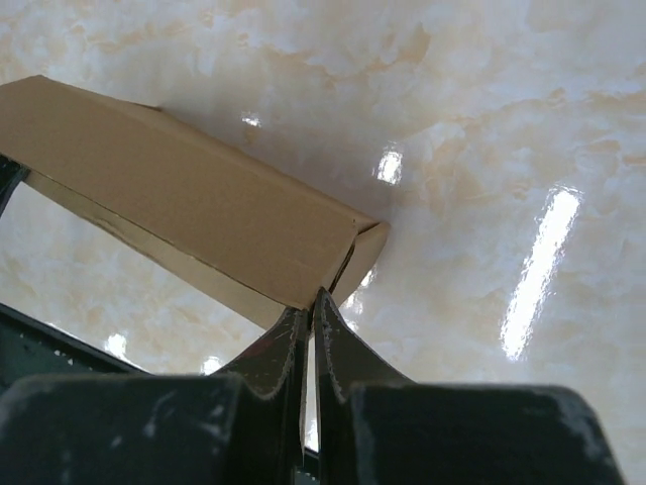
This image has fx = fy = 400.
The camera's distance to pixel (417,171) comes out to 9.0 inches.
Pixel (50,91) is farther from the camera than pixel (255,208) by 1.4 inches.
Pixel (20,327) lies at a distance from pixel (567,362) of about 17.7 inches.
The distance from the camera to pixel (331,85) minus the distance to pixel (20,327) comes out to -5.2 inches.
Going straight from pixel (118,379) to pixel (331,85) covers 9.1 inches.
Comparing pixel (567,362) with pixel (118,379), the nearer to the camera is pixel (118,379).
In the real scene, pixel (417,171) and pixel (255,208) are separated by 4.7 inches, point to point.
